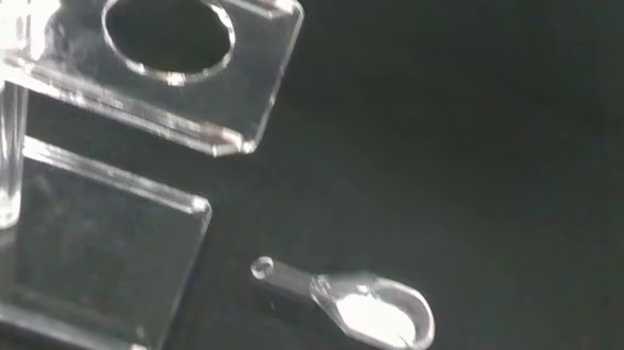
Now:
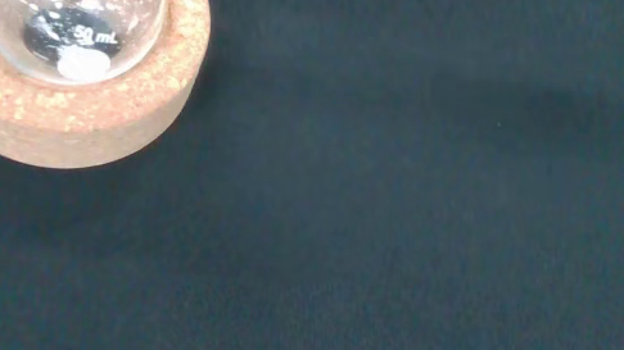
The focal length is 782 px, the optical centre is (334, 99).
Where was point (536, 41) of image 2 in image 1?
out of view
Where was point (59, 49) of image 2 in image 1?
out of view
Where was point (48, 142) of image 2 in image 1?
out of view
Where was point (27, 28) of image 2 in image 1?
out of view
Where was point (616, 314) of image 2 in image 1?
out of view
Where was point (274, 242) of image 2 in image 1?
out of view
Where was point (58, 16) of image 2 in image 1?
out of view
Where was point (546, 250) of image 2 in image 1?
out of view
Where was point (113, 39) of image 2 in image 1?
out of view
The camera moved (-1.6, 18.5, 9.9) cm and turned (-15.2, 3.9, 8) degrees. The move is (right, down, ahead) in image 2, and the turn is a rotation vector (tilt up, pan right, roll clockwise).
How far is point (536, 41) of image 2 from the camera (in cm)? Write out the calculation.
In image 1: out of view, so can't triangulate
Depth: about 31.2 cm
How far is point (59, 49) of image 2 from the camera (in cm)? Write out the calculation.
In image 1: out of view, so can't triangulate
Depth: about 21.1 cm
